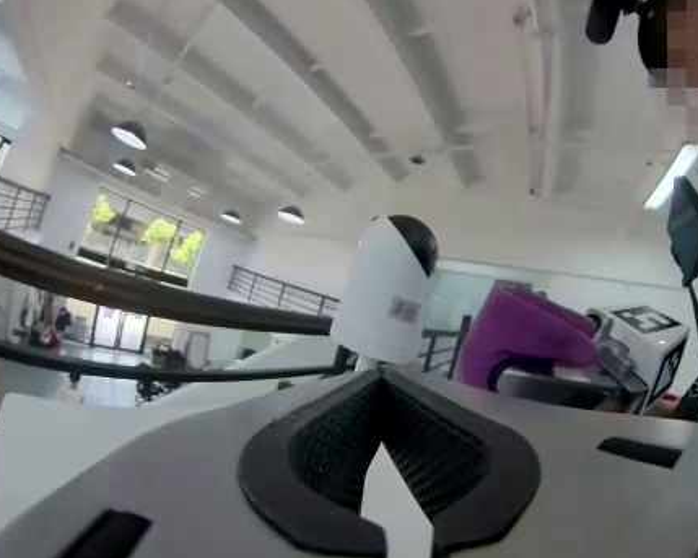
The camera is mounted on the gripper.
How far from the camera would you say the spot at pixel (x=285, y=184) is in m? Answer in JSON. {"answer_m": 6.10}
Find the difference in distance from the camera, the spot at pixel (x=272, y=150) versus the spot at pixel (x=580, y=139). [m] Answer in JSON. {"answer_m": 3.06}
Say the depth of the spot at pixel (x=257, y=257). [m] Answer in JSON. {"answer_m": 8.00}
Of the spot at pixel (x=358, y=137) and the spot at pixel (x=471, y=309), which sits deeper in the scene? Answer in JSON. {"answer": "spot at pixel (x=471, y=309)"}
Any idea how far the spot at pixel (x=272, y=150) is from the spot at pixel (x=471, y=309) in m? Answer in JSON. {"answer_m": 5.84}
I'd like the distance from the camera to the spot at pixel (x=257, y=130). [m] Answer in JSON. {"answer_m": 4.33}
